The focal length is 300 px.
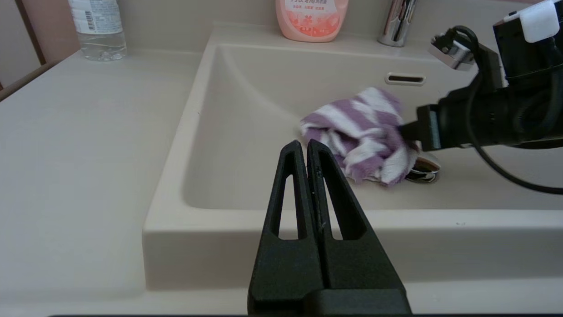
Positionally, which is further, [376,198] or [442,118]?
[376,198]

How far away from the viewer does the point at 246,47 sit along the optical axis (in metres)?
0.41

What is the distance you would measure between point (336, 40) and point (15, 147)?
17.47 inches

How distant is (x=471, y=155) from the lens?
0.45 meters

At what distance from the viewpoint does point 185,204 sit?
0.540 feet

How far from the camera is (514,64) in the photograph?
0.24 metres

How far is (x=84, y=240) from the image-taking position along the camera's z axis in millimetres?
210

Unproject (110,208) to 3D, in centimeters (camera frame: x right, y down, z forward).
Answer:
(-13.8, 4.1, 23.4)

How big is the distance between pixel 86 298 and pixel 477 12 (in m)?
0.68

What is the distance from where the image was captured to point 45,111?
13.02 inches

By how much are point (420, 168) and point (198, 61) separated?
37.8 cm

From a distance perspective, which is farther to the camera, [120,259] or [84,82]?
[84,82]

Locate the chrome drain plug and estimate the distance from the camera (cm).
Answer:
[423,170], 40.1 cm

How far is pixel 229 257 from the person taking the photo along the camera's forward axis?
16.9cm

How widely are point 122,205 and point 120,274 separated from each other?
0.07m

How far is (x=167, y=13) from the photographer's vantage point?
480mm

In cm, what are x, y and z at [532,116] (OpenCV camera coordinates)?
(21.0, -3.5, 24.7)

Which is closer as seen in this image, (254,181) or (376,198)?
(254,181)
